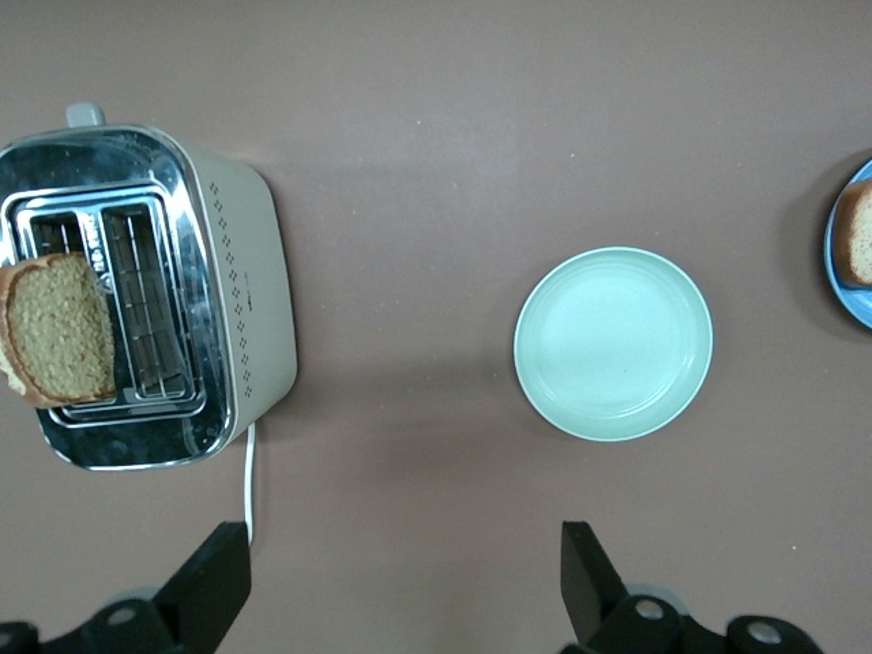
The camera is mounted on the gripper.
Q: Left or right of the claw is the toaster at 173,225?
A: Hmm, left.
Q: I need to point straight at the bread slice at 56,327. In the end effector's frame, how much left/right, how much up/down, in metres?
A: To center the bread slice at 56,327 on the tool axis, the gripper moves 0.256 m to the left and 0.048 m up.
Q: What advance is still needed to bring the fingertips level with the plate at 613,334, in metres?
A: The plate at 613,334 is 0.386 m ahead.
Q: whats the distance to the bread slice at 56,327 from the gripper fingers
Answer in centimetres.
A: 33.0 cm away.
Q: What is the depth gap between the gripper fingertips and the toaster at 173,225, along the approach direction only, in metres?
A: 0.211 m in the pointing direction.
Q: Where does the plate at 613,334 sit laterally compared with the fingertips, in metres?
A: For the plate at 613,334: 0.189 m to the right.
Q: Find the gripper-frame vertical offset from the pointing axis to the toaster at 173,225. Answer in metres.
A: In the gripper frame, the vertical correction needed to align with the toaster at 173,225 is 0.119 m up.
